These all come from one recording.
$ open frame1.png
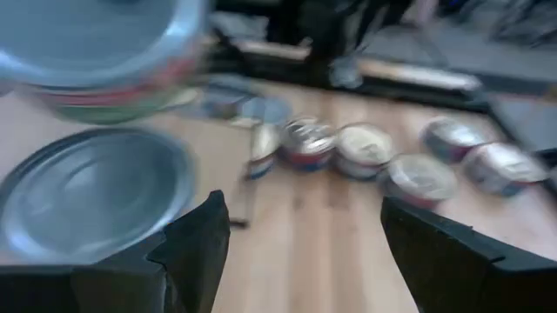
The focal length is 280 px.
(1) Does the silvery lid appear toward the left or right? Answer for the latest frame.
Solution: Right.
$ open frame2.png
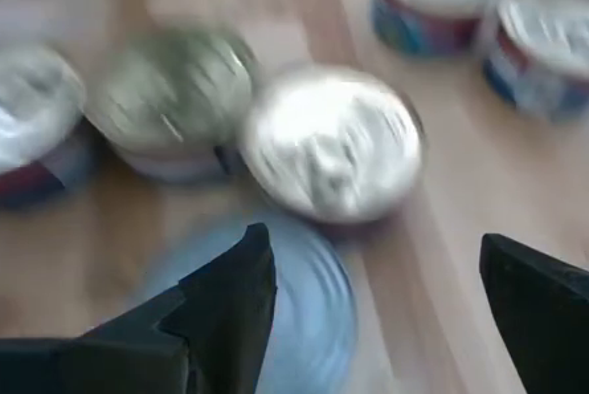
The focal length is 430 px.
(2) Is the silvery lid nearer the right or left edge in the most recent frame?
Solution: Left.
